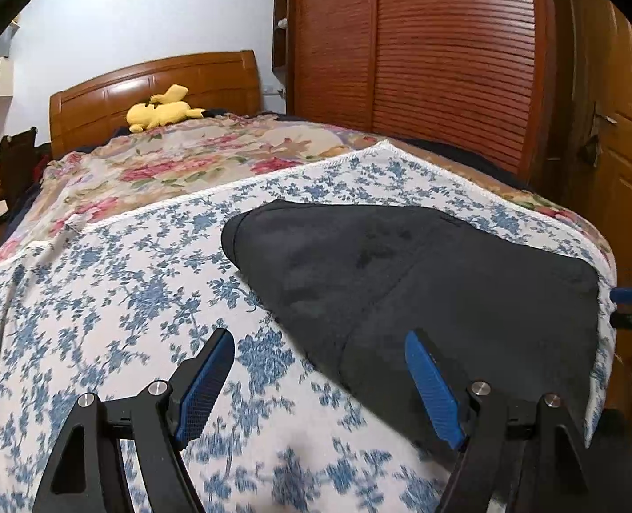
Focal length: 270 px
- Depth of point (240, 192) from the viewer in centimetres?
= 53.8
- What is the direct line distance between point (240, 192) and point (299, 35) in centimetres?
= 134.4
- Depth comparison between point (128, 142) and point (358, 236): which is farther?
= point (128, 142)
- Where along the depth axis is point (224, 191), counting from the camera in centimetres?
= 55.2
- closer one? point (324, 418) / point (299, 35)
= point (324, 418)
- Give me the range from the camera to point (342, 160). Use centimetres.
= 67.4
